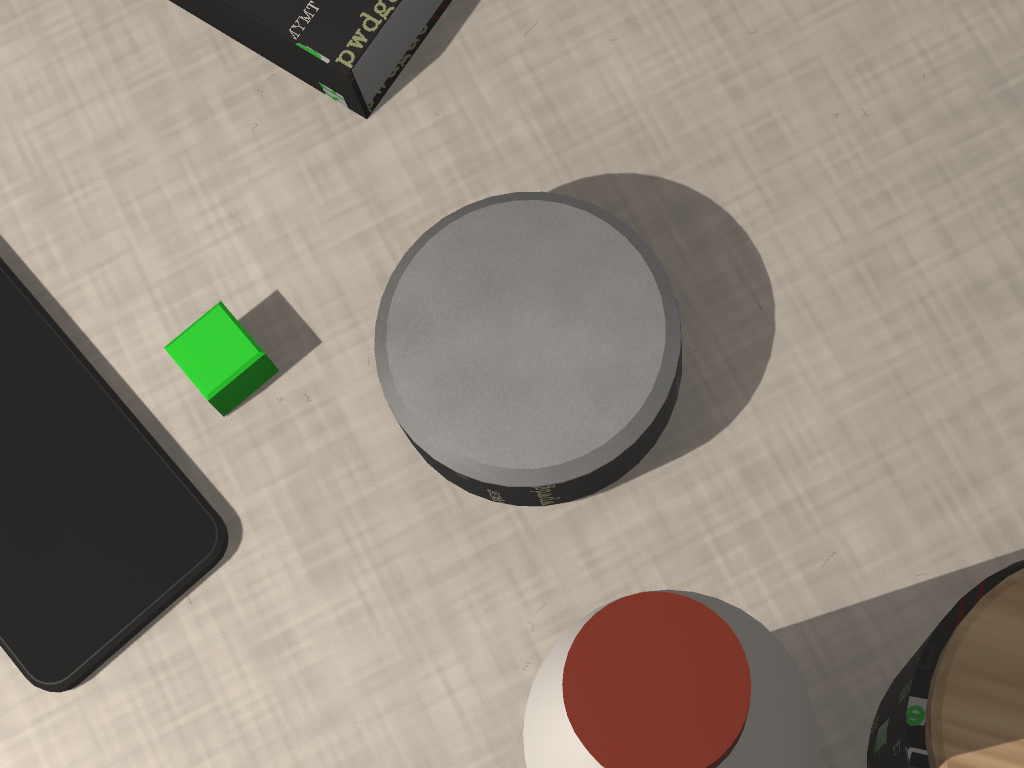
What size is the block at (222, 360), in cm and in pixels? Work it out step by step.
Physical span ≈ 2.6 cm
Edges: (192, 324), (250, 393)
Span in pixels = √((250 - 192)² + (393 - 324)²) = 90 px
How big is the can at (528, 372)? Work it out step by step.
Physical span ≈ 8.7 cm
Edges: (528, 192), (528, 505)
Span in pixels = 505 - 192 = 313 px
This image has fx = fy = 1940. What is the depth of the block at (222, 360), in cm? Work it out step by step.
Depth = focal length · physical span / span in pixels = 1940 · 2.6 / 90 = 56.0 cm
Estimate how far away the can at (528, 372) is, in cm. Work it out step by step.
Depth = focal length · physical span / span in pixels = 1940 · 8.7 / 313 = 53.9 cm
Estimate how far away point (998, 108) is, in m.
0.571
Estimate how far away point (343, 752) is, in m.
0.541
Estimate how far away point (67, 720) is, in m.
0.551
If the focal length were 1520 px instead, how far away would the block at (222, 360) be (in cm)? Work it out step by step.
Depth = focal length · physical span / span in pixels = 1520 · 2.6 / 90 = 43.9 cm
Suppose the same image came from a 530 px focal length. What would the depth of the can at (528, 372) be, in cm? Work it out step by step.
Depth = focal length · physical span / span in pixels = 530 · 8.7 / 313 = 14.7 cm
